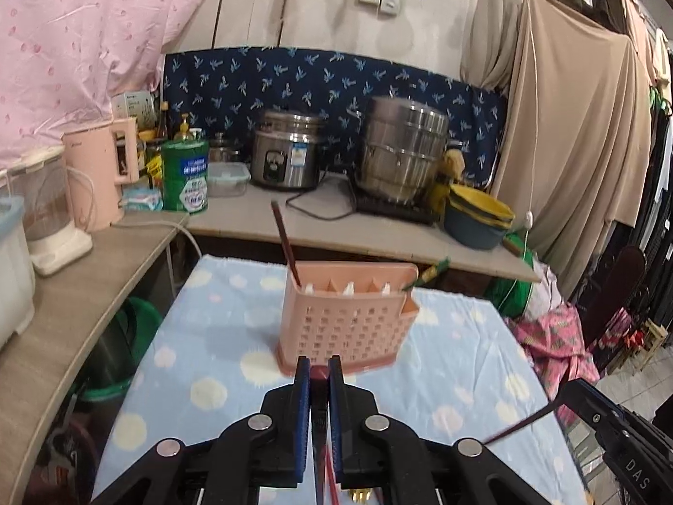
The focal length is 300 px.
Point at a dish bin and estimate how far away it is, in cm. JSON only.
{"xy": [365, 327], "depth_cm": 37.4}
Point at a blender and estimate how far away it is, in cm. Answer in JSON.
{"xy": [62, 248], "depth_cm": 42.4}
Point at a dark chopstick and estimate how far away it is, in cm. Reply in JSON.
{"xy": [289, 261], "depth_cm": 33.6}
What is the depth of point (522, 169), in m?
0.97
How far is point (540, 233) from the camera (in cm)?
113.8
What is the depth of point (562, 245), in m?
1.07
